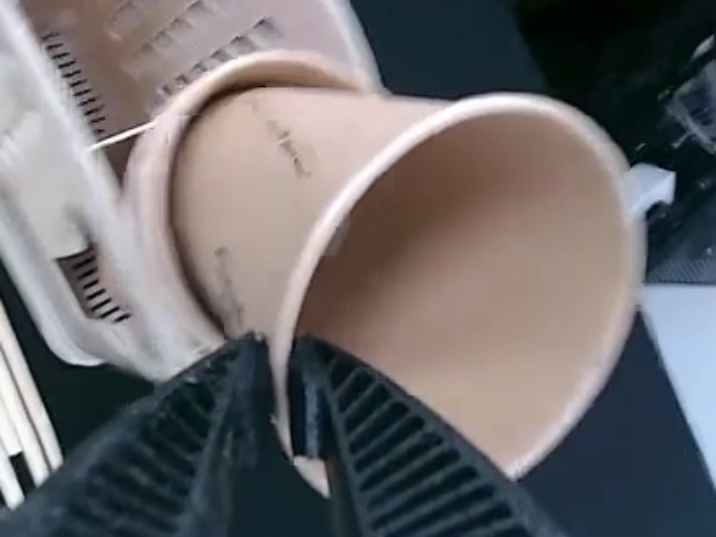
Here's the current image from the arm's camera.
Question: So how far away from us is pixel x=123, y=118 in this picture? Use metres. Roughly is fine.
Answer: 0.31

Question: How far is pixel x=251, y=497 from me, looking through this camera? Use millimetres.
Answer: 349

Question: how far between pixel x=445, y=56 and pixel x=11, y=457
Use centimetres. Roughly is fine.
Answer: 27

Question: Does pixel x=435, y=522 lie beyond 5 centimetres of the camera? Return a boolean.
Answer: True

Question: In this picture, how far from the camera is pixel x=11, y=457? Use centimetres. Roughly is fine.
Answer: 30

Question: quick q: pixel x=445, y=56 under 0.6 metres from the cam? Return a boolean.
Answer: True

